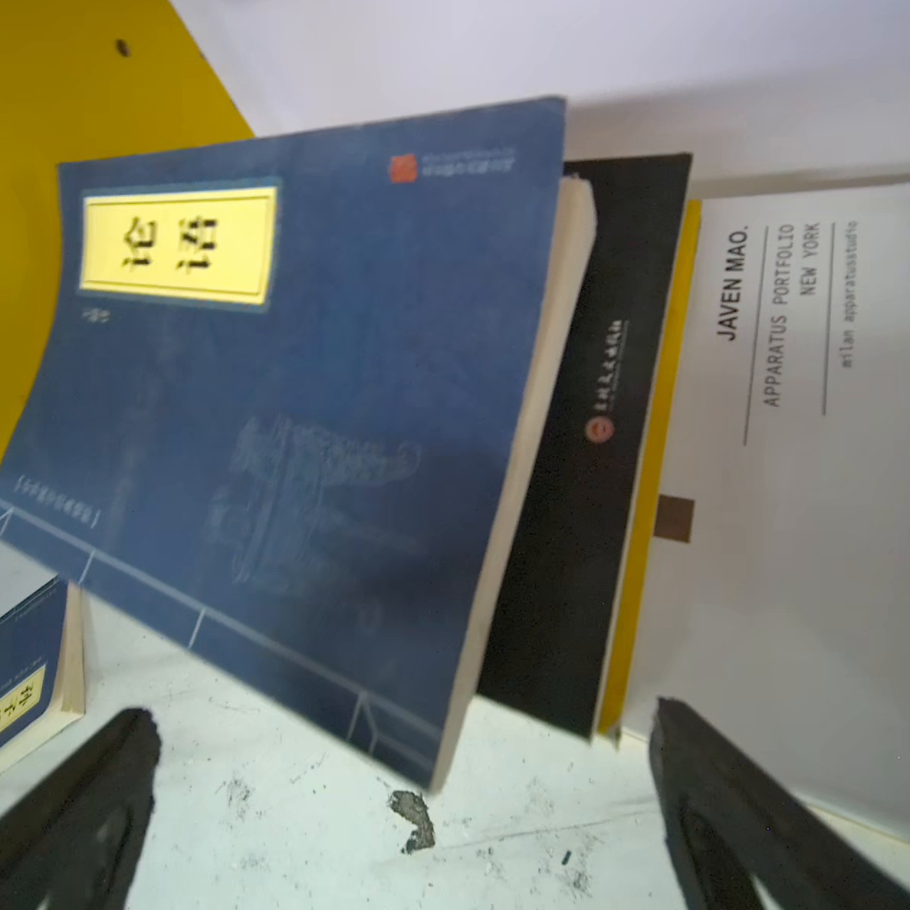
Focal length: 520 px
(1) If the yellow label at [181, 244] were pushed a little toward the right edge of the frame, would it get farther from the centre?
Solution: No.
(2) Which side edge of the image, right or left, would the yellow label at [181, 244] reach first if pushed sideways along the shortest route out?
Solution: Left.
